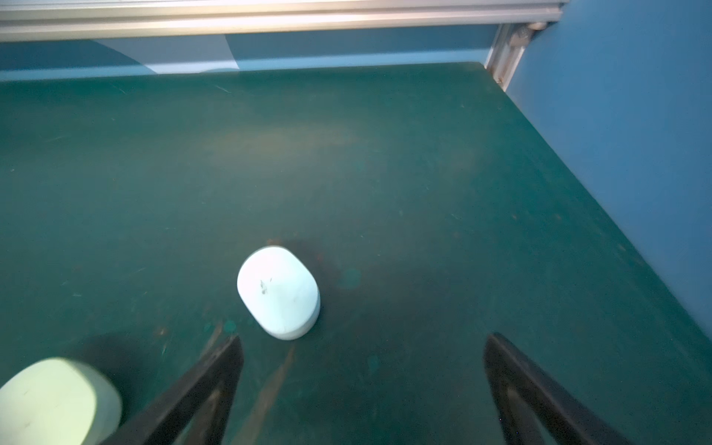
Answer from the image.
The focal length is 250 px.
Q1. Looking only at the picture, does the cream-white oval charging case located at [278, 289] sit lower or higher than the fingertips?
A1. In the picture, the cream-white oval charging case located at [278, 289] appears higher than the fingertips.

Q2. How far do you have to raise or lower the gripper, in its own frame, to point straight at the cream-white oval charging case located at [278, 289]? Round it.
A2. Shift 3 centimeters down.

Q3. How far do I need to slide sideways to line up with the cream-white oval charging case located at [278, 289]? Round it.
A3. Should be 5 centimeters left.

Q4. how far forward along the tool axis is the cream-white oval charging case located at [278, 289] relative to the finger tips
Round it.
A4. 6 centimeters forward.

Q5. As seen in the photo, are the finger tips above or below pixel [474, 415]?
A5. In the photo, the finger tips are above pixel [474, 415].

